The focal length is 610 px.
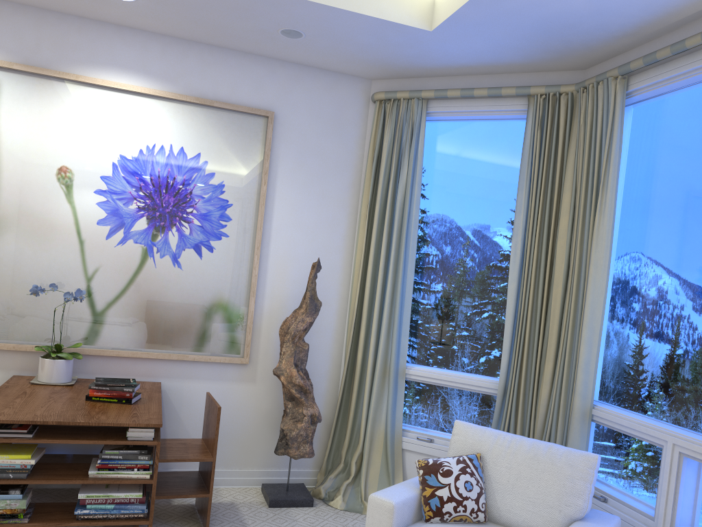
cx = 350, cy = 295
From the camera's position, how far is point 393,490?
2457 mm

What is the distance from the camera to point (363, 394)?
3624 mm

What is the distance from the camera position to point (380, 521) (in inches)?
92.9

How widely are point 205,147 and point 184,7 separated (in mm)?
733

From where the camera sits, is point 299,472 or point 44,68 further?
point 299,472

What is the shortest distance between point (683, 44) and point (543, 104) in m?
0.81

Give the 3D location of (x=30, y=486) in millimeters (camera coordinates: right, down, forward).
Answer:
(-1706, 1010, 3231)

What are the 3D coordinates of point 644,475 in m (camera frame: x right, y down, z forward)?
(1.24, 0.76, 2.57)

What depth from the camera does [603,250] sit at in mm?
2853

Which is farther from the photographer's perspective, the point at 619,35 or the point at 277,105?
the point at 277,105

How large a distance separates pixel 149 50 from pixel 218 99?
432mm

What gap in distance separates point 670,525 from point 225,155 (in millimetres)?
2810

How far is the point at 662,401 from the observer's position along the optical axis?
2589 millimetres

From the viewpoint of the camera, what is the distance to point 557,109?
10.3ft

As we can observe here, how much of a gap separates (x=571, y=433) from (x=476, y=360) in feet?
2.34

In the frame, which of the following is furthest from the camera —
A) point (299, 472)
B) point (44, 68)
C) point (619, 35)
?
point (299, 472)

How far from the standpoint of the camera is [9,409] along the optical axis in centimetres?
252

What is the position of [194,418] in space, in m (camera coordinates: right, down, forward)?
(-0.90, 0.70, 3.48)

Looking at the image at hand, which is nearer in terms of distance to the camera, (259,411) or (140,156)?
(140,156)

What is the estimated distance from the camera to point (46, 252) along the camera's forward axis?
3.19 m

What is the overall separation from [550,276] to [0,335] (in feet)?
9.49

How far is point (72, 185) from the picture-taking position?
321cm

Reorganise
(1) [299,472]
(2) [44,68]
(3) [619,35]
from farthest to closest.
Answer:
(1) [299,472], (2) [44,68], (3) [619,35]
